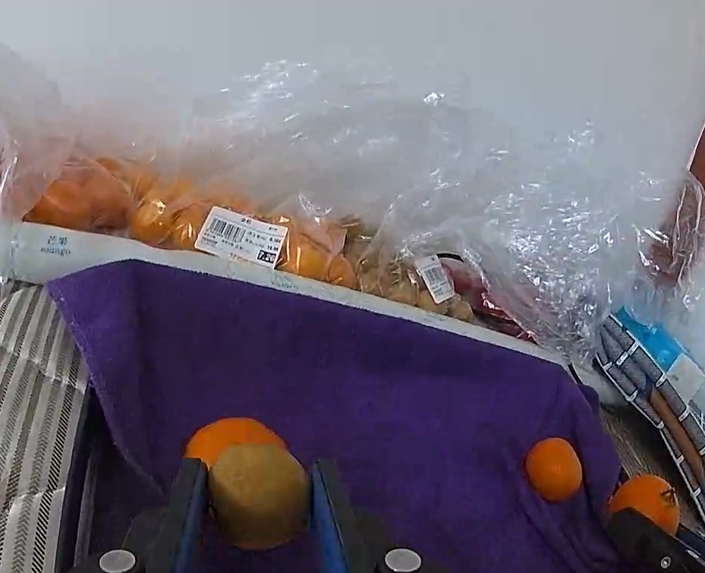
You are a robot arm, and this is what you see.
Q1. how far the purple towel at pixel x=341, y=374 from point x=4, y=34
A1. 36.3 cm.

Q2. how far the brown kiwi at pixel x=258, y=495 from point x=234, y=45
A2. 33.7 cm.

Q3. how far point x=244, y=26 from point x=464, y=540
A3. 37.7 cm.

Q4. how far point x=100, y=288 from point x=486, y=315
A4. 31.1 cm.

